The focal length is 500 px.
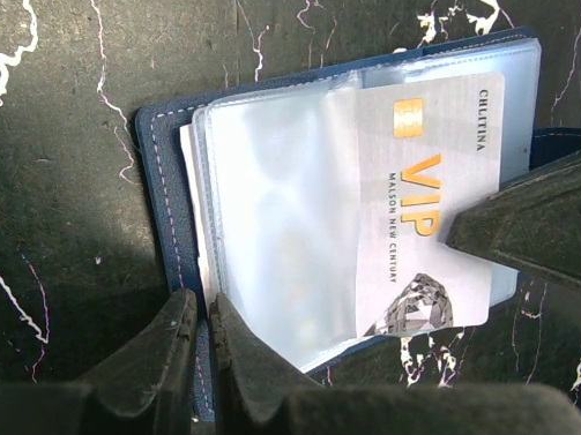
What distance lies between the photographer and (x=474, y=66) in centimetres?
17.7

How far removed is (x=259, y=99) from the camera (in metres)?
0.14

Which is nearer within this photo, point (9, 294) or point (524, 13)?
point (9, 294)

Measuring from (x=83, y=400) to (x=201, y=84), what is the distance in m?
0.12

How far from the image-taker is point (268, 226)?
0.500 ft

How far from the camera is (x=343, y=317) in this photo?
0.18 meters

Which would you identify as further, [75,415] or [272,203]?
[272,203]

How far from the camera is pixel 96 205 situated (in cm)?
12.9

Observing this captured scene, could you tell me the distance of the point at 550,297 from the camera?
0.26m

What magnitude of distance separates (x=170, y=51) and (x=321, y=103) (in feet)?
0.15

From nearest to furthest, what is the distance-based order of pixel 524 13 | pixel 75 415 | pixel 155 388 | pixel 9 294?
pixel 75 415 → pixel 155 388 → pixel 9 294 → pixel 524 13

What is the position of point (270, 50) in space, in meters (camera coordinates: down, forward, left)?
(-0.049, 0.150, 0.006)

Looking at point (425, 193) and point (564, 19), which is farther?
point (564, 19)

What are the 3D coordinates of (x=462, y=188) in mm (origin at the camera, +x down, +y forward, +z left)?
(-9, 172, -54)

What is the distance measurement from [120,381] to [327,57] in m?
0.12

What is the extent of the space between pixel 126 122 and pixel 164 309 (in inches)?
1.99

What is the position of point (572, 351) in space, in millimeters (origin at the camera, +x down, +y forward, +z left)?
(72, 288, -148)

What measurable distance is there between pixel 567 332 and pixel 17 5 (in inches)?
11.39

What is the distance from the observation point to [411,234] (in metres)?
0.17

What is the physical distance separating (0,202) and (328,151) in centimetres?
9.5

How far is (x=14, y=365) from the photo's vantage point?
123 millimetres

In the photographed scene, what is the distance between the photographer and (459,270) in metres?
0.18

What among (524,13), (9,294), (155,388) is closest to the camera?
(155,388)
